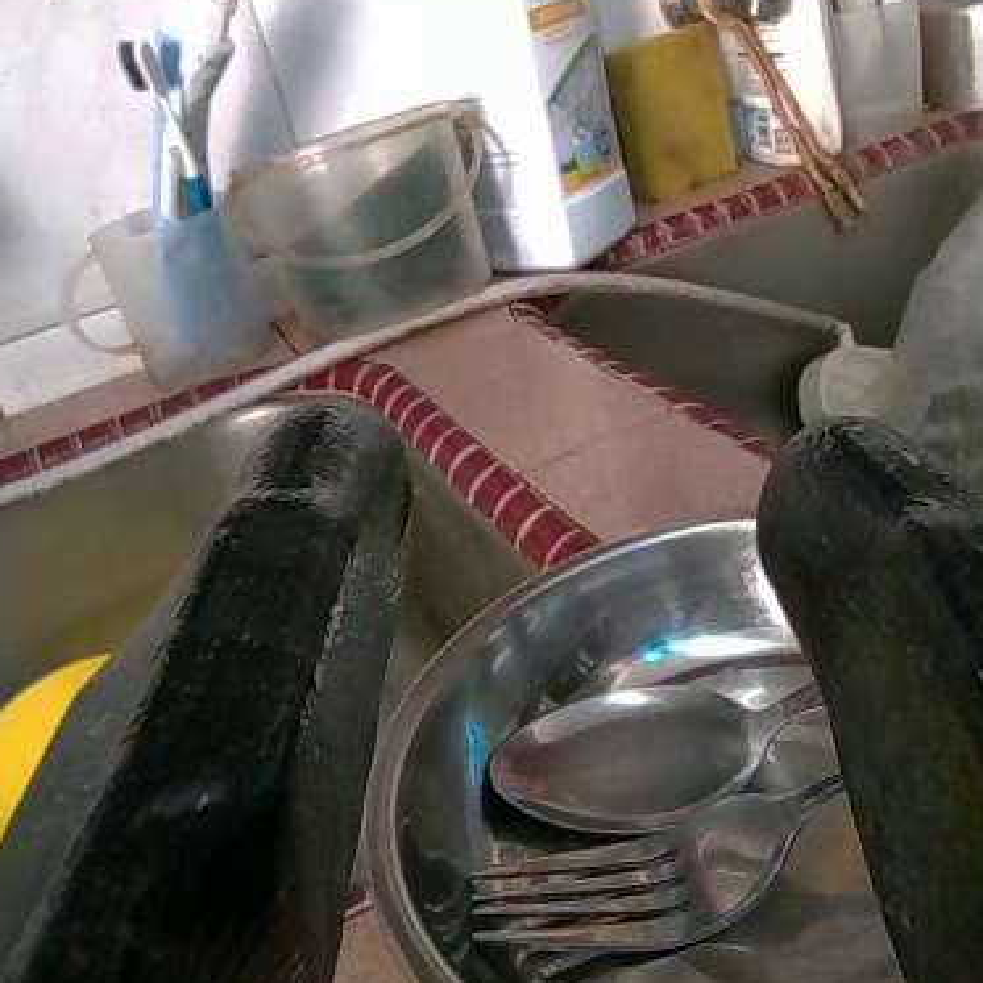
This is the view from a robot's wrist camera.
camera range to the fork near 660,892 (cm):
18.0
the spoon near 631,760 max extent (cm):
5.4
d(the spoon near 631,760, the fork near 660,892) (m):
0.029
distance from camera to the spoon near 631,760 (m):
0.206
